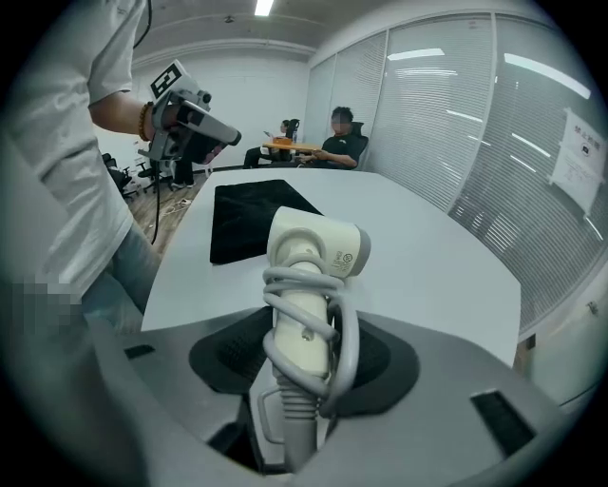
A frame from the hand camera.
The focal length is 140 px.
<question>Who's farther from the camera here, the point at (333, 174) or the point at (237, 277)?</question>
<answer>the point at (333, 174)</answer>
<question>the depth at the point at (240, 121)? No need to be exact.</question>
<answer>about 2405 millimetres</answer>
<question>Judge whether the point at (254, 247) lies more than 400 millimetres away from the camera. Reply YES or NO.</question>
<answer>NO</answer>
